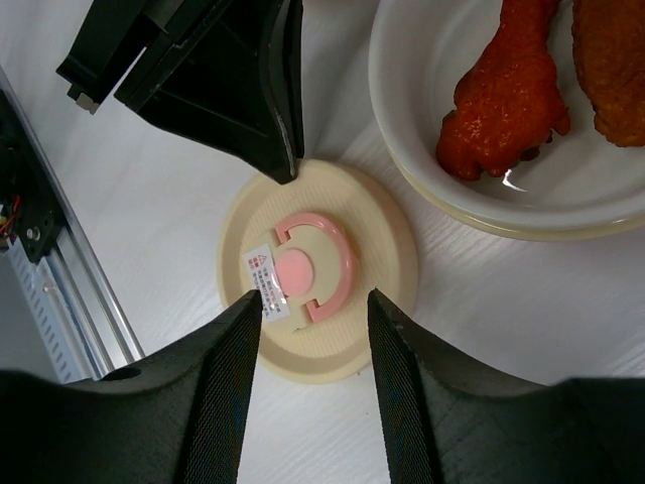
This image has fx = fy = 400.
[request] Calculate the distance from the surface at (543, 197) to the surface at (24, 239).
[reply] Approximately 45.3 cm
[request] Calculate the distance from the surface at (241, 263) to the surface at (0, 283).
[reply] Approximately 38.7 cm
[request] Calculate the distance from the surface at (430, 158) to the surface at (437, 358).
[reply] Approximately 8.0 cm
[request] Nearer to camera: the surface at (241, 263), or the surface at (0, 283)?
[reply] The surface at (241, 263)
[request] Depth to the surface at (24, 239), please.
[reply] Approximately 39.1 cm
